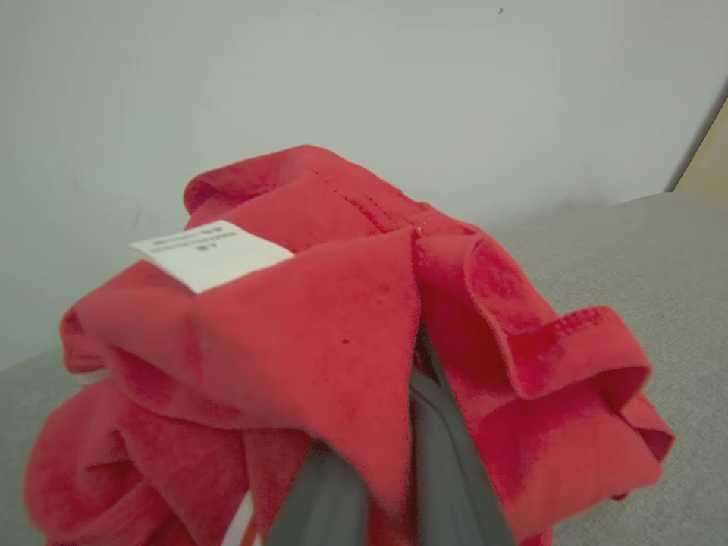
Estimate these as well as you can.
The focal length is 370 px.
Point [199, 77] sits 30.5 centimetres from the camera.
Point [512, 110] sits 45.8 centimetres from the camera.
Point [299, 40] sits 32.2 centimetres from the camera.
Point [137, 200] sits 33.3 centimetres from the camera.
Point [434, 127] sits 42.3 centimetres from the camera.
Point [542, 155] sits 52.7 centimetres from the camera.
Point [74, 92] appears at a camera distance of 27.8 centimetres.
